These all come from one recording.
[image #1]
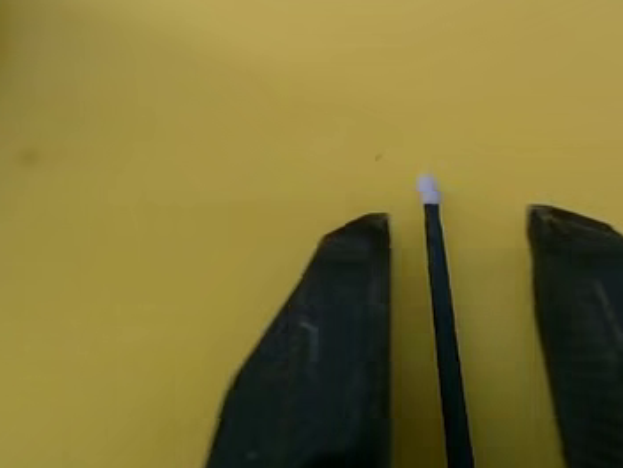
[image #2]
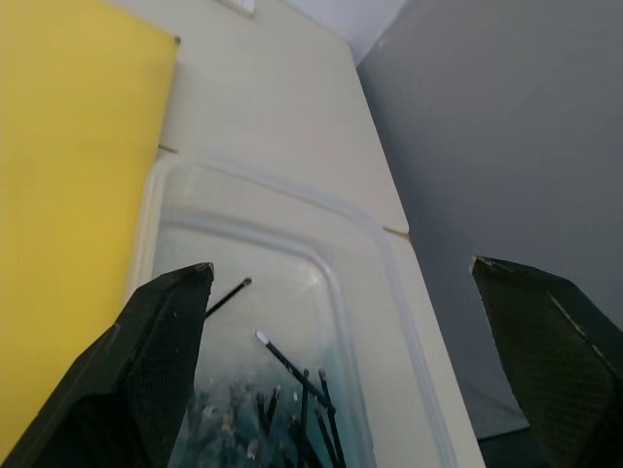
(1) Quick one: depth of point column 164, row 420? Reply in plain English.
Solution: I'd say 71mm.
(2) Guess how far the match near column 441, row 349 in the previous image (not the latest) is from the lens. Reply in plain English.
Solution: About 91mm from the camera.
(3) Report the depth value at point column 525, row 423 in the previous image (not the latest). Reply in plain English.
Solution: Somewhere near 85mm.
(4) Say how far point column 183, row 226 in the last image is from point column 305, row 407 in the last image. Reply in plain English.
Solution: Around 116mm.
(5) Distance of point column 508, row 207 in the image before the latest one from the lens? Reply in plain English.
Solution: I'd say 104mm.
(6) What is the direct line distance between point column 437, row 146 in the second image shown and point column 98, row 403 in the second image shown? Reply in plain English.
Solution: approx 449mm
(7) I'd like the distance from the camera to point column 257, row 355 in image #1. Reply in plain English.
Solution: Close to 74mm.
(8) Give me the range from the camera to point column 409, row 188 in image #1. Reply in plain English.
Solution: Estimated at 107mm.
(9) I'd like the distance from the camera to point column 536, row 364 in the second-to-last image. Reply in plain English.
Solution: Roughly 90mm.
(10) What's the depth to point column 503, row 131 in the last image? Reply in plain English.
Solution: Depth: 386mm.
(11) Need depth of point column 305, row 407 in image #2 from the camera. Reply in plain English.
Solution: Roughly 196mm from the viewpoint.
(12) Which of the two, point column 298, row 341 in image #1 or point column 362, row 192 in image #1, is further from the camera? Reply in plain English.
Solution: Point column 362, row 192 in image #1 is further away.
